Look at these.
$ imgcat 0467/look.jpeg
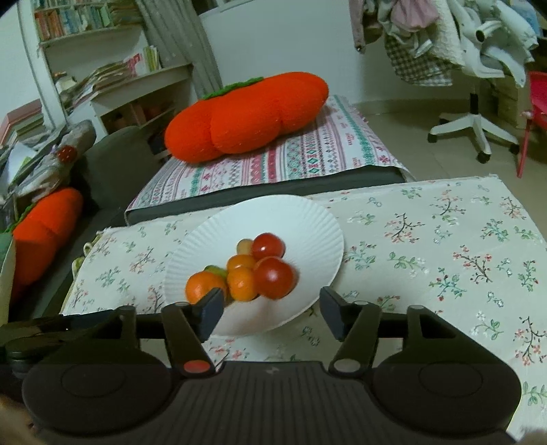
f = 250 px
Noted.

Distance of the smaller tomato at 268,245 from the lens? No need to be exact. The camera is 29 cm from the smaller tomato at 268,245.
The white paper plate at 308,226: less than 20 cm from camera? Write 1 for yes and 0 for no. 0
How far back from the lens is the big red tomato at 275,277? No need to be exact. Looks like 23 cm.
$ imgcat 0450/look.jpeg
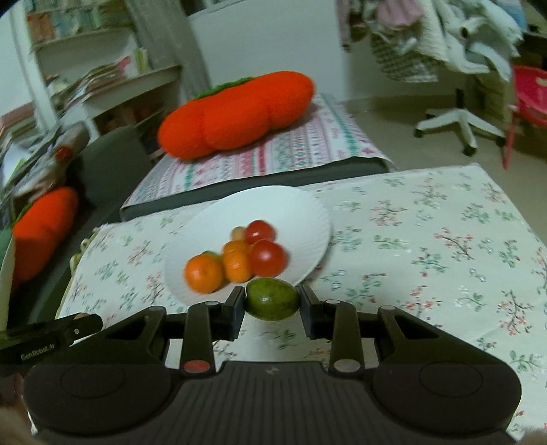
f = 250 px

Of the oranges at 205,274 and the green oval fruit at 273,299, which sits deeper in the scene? The oranges are further away.
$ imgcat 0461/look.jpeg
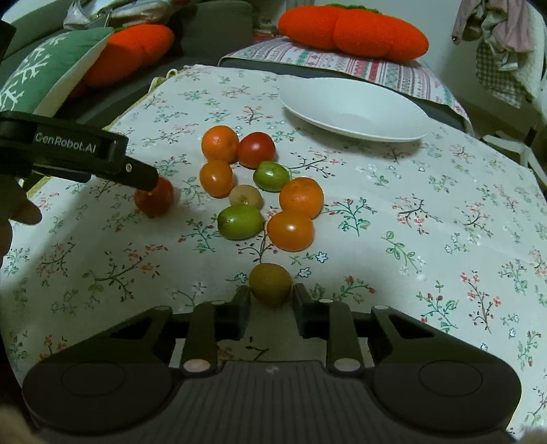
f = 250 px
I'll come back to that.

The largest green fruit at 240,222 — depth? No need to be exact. Close to 19 cm.
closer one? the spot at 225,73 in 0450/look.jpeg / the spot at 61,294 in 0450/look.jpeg The spot at 61,294 in 0450/look.jpeg is in front.
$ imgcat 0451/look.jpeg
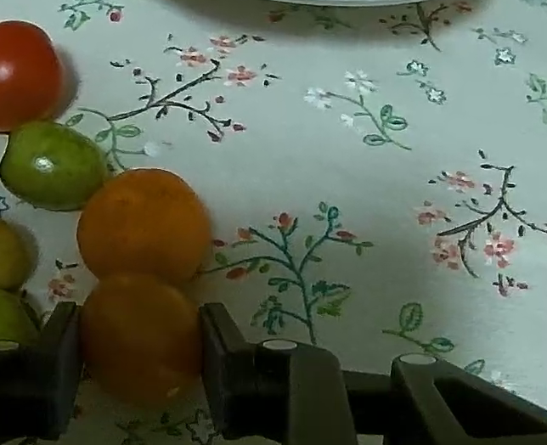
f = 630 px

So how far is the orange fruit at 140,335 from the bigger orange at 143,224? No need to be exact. Roughly 4 cm.
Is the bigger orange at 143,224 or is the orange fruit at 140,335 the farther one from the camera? The bigger orange lies farther out.
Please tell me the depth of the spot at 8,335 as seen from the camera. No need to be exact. 15 cm or so.
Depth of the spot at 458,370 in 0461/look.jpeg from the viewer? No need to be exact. Roughly 4 cm from the viewpoint.
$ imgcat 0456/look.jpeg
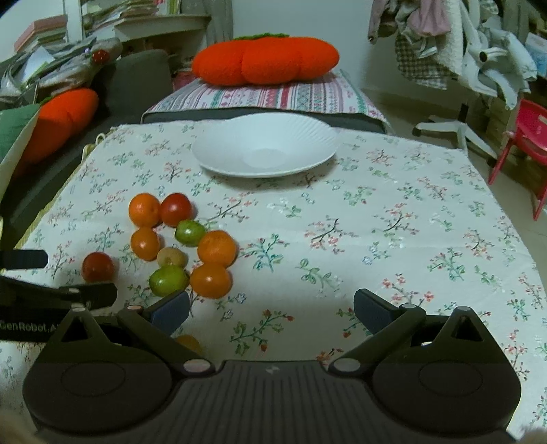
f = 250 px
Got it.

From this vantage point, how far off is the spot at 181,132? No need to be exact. Maybe 46 cm.
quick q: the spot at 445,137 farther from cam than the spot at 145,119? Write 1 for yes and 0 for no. 1
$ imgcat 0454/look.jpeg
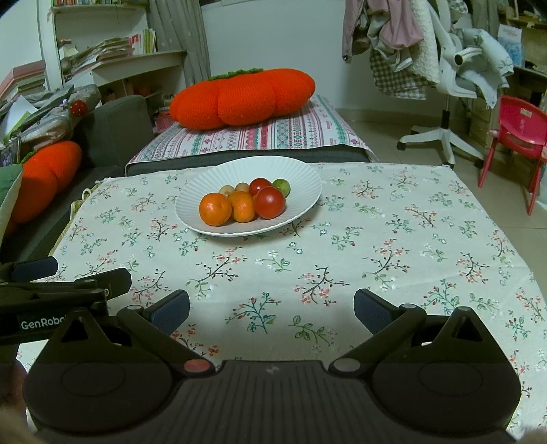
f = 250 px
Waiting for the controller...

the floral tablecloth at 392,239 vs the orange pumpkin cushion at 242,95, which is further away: My answer is the orange pumpkin cushion.
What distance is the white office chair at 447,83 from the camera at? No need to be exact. 77 cm, roughly.
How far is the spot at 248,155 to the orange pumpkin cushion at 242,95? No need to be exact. Around 13 cm, point to point.
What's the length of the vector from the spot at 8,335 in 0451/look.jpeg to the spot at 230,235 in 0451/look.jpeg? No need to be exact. Roughly 7 cm.
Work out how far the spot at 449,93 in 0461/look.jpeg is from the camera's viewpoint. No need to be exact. I'd estimate 37 cm.
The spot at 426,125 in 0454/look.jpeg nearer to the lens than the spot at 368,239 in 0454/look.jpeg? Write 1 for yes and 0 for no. 0
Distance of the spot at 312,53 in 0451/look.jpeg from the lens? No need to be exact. The spot at 312,53 in 0451/look.jpeg sits about 24 cm away.
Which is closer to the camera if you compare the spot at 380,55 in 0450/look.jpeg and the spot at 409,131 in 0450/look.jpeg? The spot at 380,55 in 0450/look.jpeg is closest.
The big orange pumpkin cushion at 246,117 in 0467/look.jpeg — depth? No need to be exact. Around 39 cm.
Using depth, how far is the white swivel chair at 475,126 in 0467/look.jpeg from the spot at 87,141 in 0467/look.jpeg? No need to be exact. Approximately 158 cm.
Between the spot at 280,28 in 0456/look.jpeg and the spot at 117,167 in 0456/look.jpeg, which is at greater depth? The spot at 280,28 in 0456/look.jpeg is the more distant one.
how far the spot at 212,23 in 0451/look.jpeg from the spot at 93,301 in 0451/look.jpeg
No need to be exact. 15 cm
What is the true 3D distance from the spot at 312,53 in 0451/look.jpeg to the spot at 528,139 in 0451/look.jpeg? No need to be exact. Best guess: 9 cm.
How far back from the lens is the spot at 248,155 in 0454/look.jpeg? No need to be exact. That's 50 cm.
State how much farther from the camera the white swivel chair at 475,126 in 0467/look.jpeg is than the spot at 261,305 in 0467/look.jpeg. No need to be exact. Approximately 63 cm.
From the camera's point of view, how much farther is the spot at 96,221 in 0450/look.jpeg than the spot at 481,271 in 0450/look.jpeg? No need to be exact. Roughly 30 cm.
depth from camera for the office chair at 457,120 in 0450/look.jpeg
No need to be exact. The office chair at 457,120 in 0450/look.jpeg sits about 97 cm away.
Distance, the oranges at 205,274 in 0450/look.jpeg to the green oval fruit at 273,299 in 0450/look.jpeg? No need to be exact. roughly 15 cm
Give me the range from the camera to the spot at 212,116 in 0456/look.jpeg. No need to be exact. Around 49 cm.
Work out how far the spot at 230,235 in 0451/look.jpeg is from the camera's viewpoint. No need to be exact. About 19 cm from the camera.
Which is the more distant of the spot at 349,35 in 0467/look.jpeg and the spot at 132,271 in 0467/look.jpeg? It's the spot at 349,35 in 0467/look.jpeg.
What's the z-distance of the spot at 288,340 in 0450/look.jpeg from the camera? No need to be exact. About 23 cm.
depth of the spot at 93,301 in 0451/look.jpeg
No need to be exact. That's 13 cm.
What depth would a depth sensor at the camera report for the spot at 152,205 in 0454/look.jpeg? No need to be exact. The depth is 43 cm.
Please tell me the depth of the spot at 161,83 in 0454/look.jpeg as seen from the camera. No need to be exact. 165 cm.
